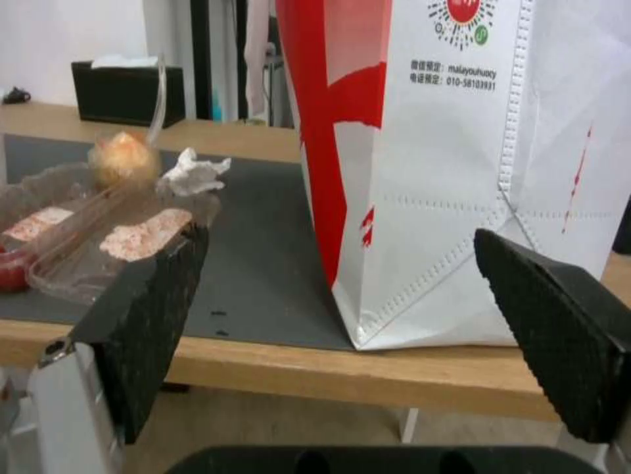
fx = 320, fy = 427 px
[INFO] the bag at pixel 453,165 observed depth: 225 mm
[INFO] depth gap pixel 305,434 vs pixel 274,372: 845 mm
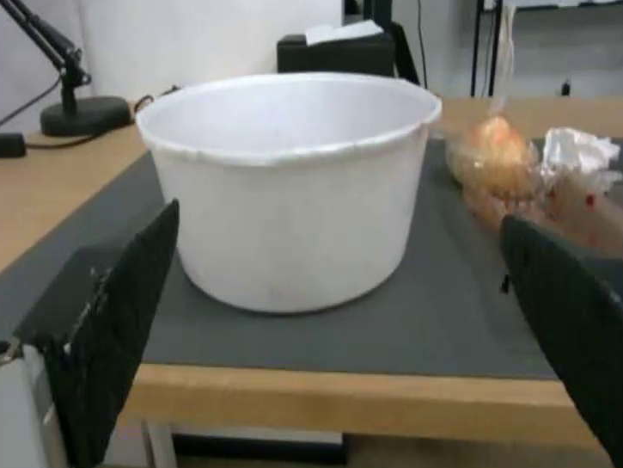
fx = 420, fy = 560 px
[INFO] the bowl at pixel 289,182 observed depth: 236 mm
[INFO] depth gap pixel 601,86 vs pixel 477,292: 2480 mm
